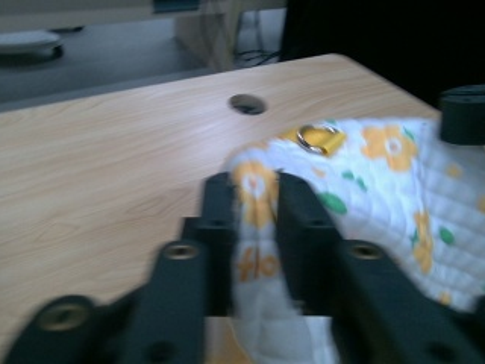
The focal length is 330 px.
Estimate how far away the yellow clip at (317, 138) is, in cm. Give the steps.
Physical size ~ 2.7 cm
Opposite edges: (288, 132), (341, 144)
Size in the image = sqrt((341 - 288)**2 + (144 - 132)**2) = 54 px
Depth = focal length * physical size / size in the image = 330 * 2.7 / 54 = 16.5 cm
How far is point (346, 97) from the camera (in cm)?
45.8
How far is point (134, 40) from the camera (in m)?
1.816
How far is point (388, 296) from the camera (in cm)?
5.5
